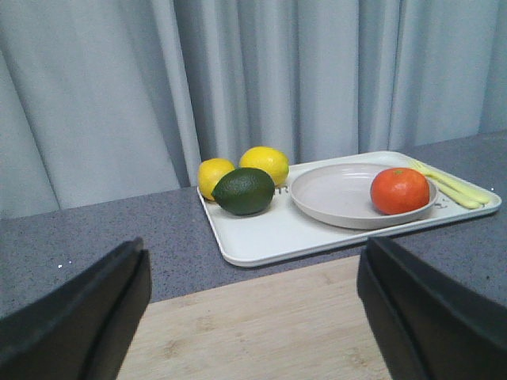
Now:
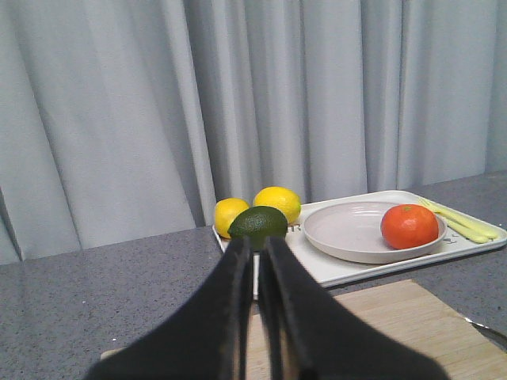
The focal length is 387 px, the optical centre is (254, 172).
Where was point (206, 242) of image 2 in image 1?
[190, 204]
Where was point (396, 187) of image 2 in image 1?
[388, 147]
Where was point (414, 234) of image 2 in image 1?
[404, 199]
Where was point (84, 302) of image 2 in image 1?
[60, 266]
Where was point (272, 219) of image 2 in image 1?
[258, 182]
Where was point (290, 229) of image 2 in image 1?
[277, 191]
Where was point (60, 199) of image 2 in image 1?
[34, 157]
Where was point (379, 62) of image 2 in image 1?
[376, 13]
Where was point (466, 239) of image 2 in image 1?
[458, 204]
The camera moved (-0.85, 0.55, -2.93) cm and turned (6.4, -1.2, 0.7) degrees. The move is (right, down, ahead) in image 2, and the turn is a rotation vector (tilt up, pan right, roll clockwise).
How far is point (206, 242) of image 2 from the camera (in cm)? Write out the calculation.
Match in image 1: (190, 204)
Lens distortion: small
Without the rotation = (190, 204) rotated by (-6.4, 1.2, -0.7) degrees = (198, 249)
Shift in x = 198 − 206 = -8 px, too small to triangulate
Depth ≈ 62.7 cm
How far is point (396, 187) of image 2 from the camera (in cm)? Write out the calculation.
Match in image 1: (388, 147)
Lens distortion: small
Without the rotation = (388, 147) rotated by (-6.4, 1.2, -0.7) degrees = (397, 189)
Shift in y = 189 − 187 = 2 px, too small to triangulate
Depth ≈ 81.7 cm
